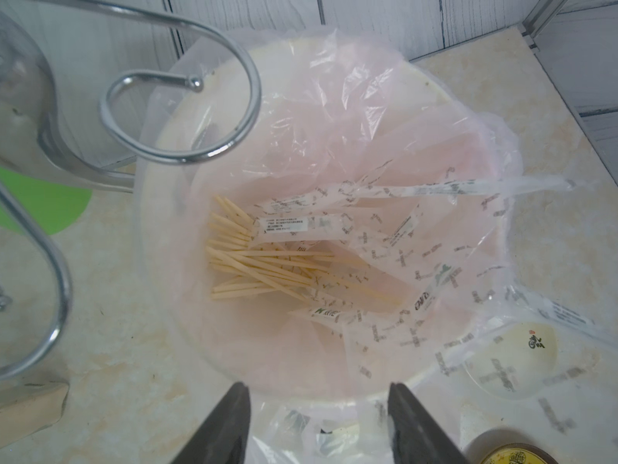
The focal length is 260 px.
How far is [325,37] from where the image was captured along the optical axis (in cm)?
16.8

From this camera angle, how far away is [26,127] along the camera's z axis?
0.126m

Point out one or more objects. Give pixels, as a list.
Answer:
- chrome rack (181, 83)

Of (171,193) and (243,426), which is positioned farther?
(171,193)

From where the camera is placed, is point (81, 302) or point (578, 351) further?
point (578, 351)

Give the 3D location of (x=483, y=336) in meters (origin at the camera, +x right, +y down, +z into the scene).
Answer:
(0.089, 0.050, 0.129)

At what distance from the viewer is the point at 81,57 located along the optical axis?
28.7 cm

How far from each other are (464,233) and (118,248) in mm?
411

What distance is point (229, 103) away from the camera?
156 millimetres

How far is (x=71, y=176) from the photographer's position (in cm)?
16.9

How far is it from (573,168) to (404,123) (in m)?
0.483

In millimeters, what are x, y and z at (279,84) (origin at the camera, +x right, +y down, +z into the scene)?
(-19, -89, 174)

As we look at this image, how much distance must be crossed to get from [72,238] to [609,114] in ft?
2.937

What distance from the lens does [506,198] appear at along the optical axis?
0.142 meters

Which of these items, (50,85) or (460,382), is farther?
(460,382)

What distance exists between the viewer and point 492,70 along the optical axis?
1.605 feet

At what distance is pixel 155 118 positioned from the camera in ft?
0.462

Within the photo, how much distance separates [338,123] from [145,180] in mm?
131
